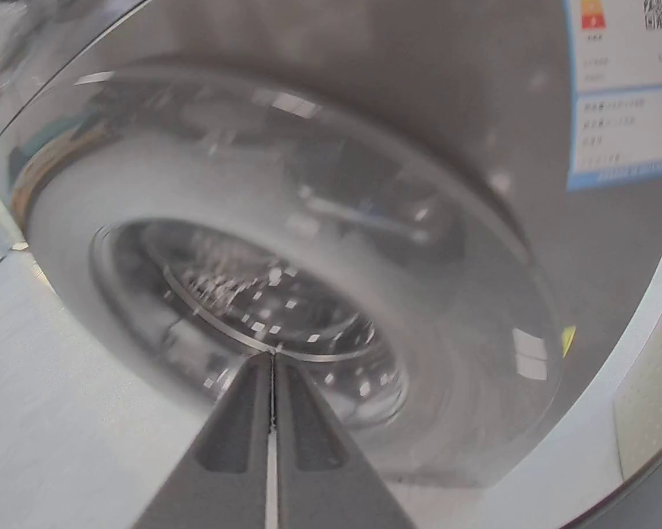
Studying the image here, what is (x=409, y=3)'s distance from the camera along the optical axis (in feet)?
0.236

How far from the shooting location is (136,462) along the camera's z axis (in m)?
0.592

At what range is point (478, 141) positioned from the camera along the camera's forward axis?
10.1 centimetres

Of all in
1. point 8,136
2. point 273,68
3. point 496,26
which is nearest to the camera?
point 496,26

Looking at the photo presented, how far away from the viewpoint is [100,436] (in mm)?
599

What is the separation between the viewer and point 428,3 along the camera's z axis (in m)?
0.071

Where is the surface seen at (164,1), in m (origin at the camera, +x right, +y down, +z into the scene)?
(-0.061, -0.100, 0.075)

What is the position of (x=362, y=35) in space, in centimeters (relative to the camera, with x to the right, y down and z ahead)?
(1.4, -7.3, 8.2)

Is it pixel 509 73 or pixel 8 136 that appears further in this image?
pixel 8 136

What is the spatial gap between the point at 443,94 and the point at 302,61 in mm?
51

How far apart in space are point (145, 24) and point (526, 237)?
189mm

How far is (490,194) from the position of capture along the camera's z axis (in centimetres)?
11.6

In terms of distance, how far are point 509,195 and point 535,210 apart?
0.57 inches

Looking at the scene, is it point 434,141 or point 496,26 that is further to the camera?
point 434,141

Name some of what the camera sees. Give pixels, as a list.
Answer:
- door (263, 296)

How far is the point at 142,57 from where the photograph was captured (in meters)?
0.094

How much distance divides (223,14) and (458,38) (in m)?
0.083

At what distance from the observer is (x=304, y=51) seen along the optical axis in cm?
8.8
